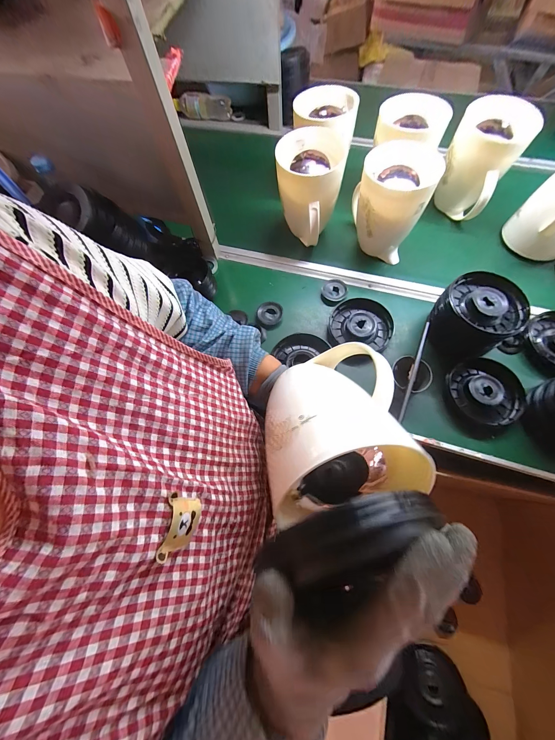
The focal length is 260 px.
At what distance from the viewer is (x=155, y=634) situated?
16.9 centimetres

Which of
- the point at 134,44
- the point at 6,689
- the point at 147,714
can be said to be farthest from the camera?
the point at 134,44

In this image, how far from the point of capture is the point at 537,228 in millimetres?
583

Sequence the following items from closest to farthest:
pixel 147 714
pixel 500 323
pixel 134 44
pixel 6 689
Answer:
pixel 6 689
pixel 147 714
pixel 134 44
pixel 500 323

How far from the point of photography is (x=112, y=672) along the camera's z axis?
14.7 cm

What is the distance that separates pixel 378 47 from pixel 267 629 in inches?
89.32

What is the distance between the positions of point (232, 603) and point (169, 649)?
112 millimetres

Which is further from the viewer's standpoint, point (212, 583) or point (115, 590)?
point (212, 583)

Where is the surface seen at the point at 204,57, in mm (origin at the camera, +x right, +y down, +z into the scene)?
(-172, -729, 623)

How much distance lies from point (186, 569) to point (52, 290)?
8.88 inches

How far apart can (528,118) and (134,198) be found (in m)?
0.85

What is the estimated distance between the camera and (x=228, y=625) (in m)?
0.27

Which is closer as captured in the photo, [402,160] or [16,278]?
[16,278]

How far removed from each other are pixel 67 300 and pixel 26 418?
0.08 m

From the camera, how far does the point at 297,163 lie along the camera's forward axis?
1.805 feet

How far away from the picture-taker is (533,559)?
0.70 m

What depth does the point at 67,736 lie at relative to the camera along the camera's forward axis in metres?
0.14

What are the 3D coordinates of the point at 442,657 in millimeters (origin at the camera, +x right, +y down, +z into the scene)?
(415, 727, 640)

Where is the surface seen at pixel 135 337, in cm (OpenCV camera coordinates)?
(-11.7, -2.6, 21.3)

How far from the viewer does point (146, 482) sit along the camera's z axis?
0.18 m

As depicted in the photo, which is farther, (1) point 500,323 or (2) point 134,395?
(1) point 500,323

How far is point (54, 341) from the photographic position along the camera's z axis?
0.549 ft

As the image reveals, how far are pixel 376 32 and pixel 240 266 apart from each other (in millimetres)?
1632
